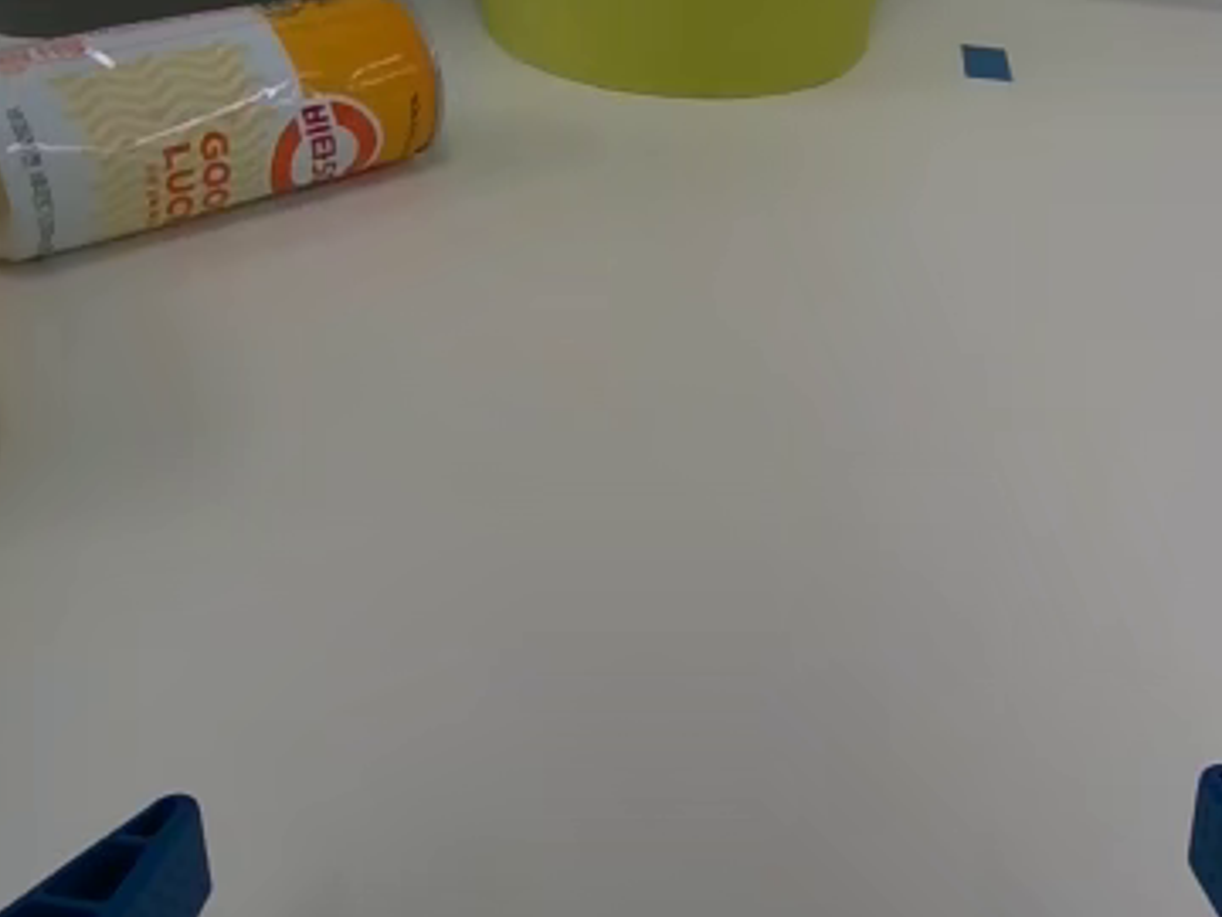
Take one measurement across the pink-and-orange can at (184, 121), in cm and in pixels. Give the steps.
True span ≈ 5.3 cm
Edges: (163, 26), (206, 214)
Span in pixels = sqrt((206 - 163)^2 + (214 - 26)^2) = 193 px
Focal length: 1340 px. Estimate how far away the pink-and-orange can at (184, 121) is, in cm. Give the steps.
Distance from the camera = focal length * true span / span in pixels = 1340 * 5.3 / 193 = 36.8 cm
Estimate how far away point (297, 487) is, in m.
0.29
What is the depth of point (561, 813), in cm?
22.6
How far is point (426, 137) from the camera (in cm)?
40.7
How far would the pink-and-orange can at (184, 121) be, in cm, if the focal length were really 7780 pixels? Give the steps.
Distance from the camera = focal length * true span / span in pixels = 7780 * 5.3 / 193 = 213.6 cm
